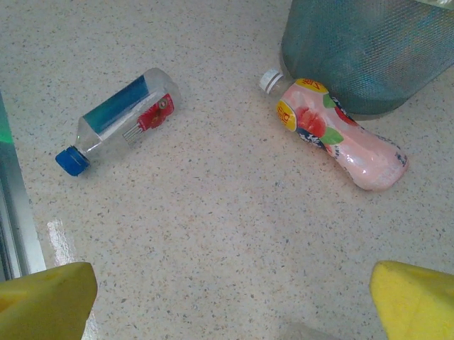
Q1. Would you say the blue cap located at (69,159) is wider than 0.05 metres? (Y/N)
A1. N

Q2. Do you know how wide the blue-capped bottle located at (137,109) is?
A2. My estimate is 0.056 metres.

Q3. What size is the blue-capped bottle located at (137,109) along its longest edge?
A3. It's about 0.159 metres long.

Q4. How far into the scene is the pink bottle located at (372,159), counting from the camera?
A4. 0.320 metres, roughly.

